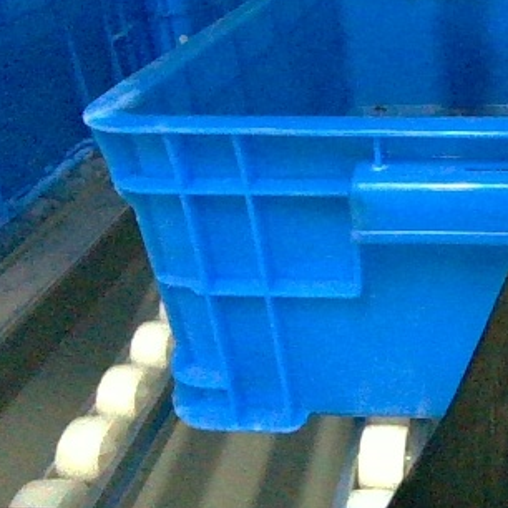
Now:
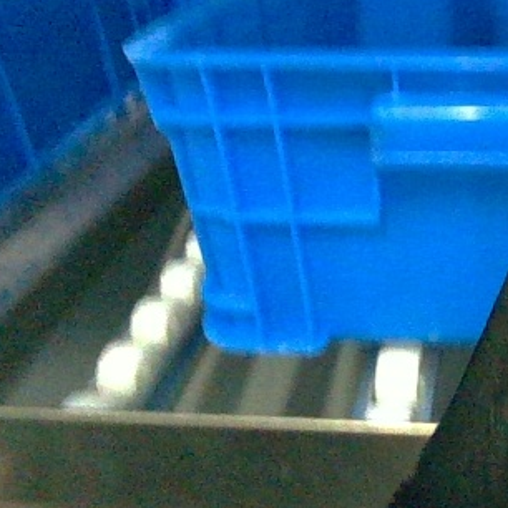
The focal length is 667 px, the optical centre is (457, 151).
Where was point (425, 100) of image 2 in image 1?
[410, 170]
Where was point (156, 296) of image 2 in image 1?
[126, 361]
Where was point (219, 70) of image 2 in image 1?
[186, 137]
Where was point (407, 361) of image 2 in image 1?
[393, 437]
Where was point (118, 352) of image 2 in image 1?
[81, 429]
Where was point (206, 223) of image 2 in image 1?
[174, 294]
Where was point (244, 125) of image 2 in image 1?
[214, 194]
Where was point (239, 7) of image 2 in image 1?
[216, 54]
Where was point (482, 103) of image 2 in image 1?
[473, 172]
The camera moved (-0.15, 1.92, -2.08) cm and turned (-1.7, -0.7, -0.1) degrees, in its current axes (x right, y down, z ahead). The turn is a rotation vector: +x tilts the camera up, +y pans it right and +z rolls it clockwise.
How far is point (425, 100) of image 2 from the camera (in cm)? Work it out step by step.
Match in image 1: (410, 170)
Lens distortion: small
Without the rotation = (410, 170) rotated by (1.7, 0.7, 0.1) degrees = (418, 150)
Parallax in y = 150 - 100 = 50 px
Pixels from centre = 150 - 151 = -1 px
Depth = (focal length · move down - pixels from centre · move ahead) / parallax = (667 · 1.92 - (-1) · (-2.08)) / 50 = (1280.64 - 2.08) / 50 = 1278.56 / 50 = 25.6 cm
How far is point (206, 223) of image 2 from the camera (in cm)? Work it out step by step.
Match in image 1: (174, 294)
Lens distortion: small
Without the rotation = (174, 294) rotated by (1.7, 0.7, 0.1) degrees = (185, 272)
Parallax in y = 272 - 223 = 49 px
Pixels from centre = 272 - 151 = 121 px
Depth = (focal length · move down - pixels from centre · move ahead) / parallax = (667 · 1.92 - 121 · (-2.08)) / 49 = (1280.64 - (-251.68)) / 49 = 1532.32 / 49 = 31.3 cm
